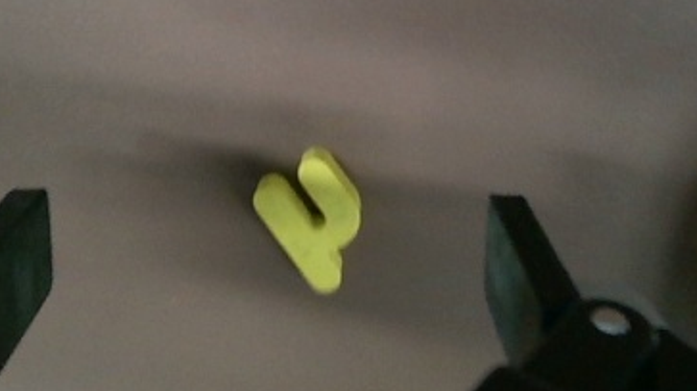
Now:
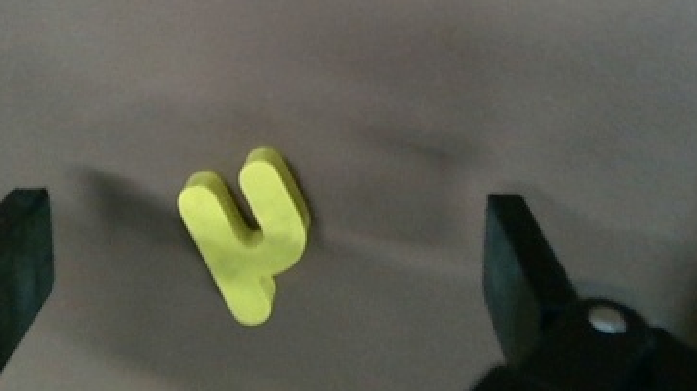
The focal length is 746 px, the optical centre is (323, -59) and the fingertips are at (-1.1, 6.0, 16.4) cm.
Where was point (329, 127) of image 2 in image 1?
[369, 113]
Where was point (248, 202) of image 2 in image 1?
[309, 194]
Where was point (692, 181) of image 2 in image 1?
[663, 118]
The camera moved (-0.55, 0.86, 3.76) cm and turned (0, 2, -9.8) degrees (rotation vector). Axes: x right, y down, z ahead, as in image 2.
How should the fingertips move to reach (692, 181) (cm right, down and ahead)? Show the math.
In image 1: (663, 118)
Lens distortion: small
Without the rotation = (663, 118) rotated by (0, -2, 9.8) degrees = (598, 168)
Disparity in x = 598 - 692 = -94 px
Pixels from centre = 598 - 323 = 275 px
Depth = (focal length × move right - pixels from centre × move ahead) / disparity = (746 × (-0.55) - 275 × 3.76) / (-94) = (-410.3 - 1034) / (-94) = -1444.3 / (-94) = 15.4 cm
Right of the camera = (x - centre x) × depth / focal length = (692 - 323) × 15.4 / 746 = 7.6 cm
Down from the camera = (y - centre y) × depth / focal length = (181 - (-59)) × 15.4 / 746 = 5.0 cm
Offset = (right, down, depth) - fingertips = (7.6, 5.0, 15.4) - (-1.1, 6.0, 16.4) = (8.7, -1.0, -1.0) cm
Between the fingers? no
